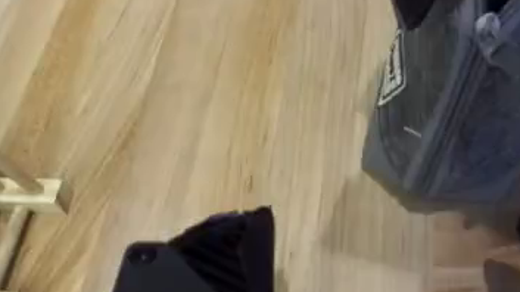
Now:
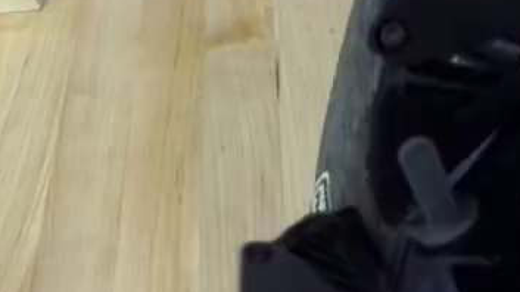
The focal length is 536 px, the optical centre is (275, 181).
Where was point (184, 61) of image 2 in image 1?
out of view
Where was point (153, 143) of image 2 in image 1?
[254, 16]
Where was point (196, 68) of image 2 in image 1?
out of view
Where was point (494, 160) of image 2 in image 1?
moved
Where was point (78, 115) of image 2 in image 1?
out of view
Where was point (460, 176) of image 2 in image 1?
moved
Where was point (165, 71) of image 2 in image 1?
out of view
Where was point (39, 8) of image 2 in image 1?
out of view
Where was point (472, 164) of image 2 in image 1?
moved
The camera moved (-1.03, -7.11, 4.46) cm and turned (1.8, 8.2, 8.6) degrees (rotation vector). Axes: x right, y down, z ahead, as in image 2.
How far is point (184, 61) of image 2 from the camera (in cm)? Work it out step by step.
Match in image 1: out of view, so can't triangulate
Depth ≈ 34.6 cm
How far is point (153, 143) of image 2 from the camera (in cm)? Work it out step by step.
Match in image 1: (254, 16)
Lens distortion: small
Without the rotation = (254, 16) rotated by (-1.8, -8.2, -8.6) degrees = (153, 42)
Disparity in y = 42 - 143 = -101 px
Pixels from centre = 42 - 181 = -139 px
Depth = (focal length × move down - pixels from centre × move ahead) / disparity = (536 × (-7.11) - (-139) × 4.46) / (-101) = (-3810.96 - (-619.94)) / (-101) = -3191.02 / (-101) = 31.6 cm
